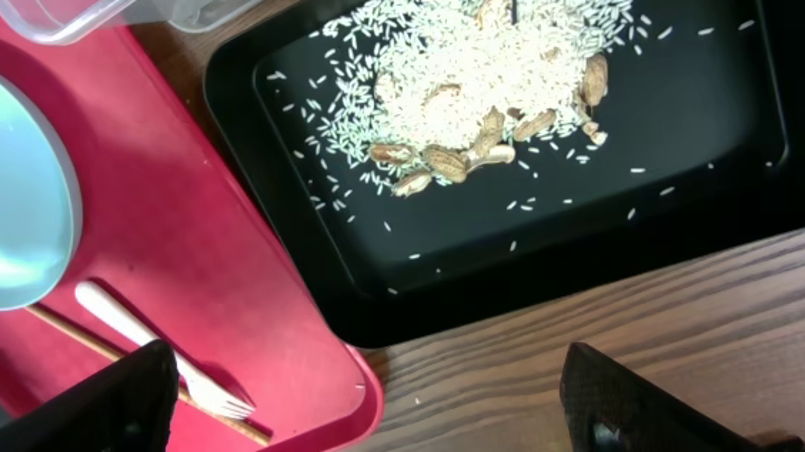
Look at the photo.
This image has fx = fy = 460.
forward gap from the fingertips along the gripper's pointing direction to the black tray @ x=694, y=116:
16.0 cm
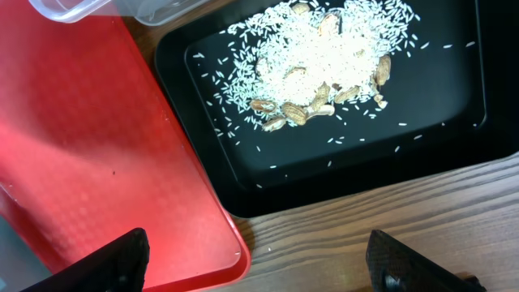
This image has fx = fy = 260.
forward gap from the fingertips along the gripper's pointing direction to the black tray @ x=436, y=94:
16.2 cm
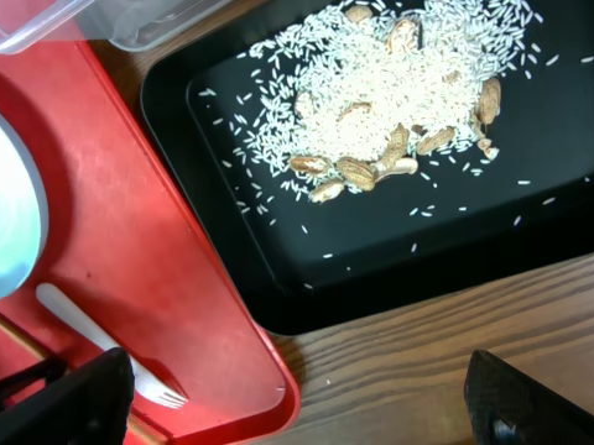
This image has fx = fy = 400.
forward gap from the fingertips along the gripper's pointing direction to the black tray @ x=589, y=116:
16.2 cm
